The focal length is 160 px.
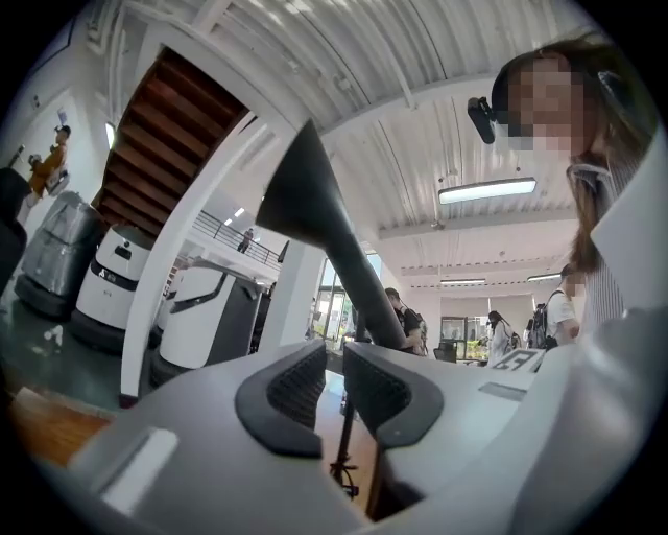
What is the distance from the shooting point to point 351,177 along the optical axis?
1.922 m

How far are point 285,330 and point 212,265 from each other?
0.758m

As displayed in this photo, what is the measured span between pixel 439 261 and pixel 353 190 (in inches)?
115.10

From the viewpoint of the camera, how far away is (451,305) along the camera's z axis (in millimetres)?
4991

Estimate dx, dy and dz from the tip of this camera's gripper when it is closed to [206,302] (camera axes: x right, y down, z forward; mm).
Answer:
(-937, 211, 845)

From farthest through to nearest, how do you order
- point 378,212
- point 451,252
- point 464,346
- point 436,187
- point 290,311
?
point 464,346, point 451,252, point 378,212, point 436,187, point 290,311

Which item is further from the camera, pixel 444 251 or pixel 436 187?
pixel 444 251

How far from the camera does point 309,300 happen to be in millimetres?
1157

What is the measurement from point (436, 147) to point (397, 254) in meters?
2.545

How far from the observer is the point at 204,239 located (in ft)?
16.440

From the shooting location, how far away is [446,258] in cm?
327.0

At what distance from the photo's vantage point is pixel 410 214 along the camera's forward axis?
232.0 centimetres

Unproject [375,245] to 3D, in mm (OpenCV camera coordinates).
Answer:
(808, -413, 2958)

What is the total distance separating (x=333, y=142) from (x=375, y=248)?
2.038 meters

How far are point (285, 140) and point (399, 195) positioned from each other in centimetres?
162.5

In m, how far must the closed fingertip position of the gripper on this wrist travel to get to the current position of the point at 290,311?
0.984

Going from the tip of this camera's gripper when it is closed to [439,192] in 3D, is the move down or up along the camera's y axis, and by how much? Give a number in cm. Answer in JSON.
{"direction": "up", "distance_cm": 87.3}

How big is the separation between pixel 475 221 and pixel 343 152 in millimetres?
2200

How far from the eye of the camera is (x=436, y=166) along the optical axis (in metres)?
1.466

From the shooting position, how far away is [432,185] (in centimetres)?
170.8

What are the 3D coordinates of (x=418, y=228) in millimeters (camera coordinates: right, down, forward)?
(1433, -646, 2438)

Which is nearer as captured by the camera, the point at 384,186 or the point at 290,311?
the point at 290,311

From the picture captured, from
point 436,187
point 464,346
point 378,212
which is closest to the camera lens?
point 436,187

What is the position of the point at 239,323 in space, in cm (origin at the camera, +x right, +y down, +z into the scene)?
(-75.5, 46.0, 112.1)

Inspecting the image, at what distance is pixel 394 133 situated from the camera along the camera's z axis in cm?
126.9

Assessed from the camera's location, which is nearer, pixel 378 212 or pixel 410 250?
pixel 378 212

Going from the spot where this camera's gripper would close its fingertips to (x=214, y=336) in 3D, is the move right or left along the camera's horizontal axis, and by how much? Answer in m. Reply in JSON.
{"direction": "left", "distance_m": 0.881}
